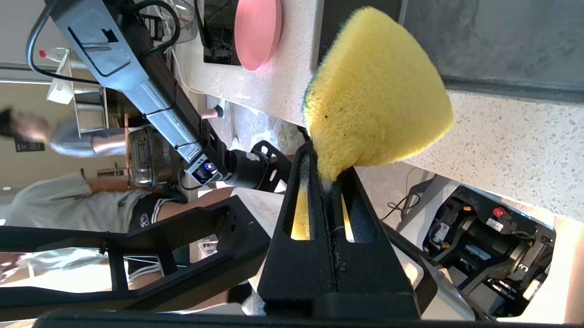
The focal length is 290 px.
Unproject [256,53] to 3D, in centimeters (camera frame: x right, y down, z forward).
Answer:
(-8.4, -25.3, 67.0)

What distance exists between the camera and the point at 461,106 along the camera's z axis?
0.33 m

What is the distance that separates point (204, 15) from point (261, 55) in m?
0.49

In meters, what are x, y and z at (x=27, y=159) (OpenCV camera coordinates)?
(-2.726, -0.036, 2.968)

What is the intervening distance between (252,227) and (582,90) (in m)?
0.48

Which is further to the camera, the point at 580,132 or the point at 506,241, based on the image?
the point at 506,241

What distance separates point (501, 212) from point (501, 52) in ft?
2.12

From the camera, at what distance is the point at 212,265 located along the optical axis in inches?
10.60

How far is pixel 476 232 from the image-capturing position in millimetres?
956

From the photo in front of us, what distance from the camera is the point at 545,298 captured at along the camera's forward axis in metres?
0.79

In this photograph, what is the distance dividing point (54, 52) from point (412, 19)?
1.56 m

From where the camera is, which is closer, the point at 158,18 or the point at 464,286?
the point at 464,286

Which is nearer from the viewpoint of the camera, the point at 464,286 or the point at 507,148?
the point at 507,148

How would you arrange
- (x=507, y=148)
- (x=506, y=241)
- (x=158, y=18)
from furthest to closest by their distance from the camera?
(x=158, y=18) > (x=506, y=241) > (x=507, y=148)

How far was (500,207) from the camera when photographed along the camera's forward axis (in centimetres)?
91.3

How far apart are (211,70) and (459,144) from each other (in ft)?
2.75

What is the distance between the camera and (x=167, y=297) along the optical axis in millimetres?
249

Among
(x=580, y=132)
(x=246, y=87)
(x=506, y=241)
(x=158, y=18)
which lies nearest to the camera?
(x=580, y=132)

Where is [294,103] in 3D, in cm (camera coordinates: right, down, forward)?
(0.2, -12.3, 60.0)

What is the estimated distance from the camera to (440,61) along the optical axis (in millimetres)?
553

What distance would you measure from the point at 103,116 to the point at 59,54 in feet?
1.25

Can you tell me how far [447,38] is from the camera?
54.0cm

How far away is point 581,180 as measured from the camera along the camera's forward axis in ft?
0.82
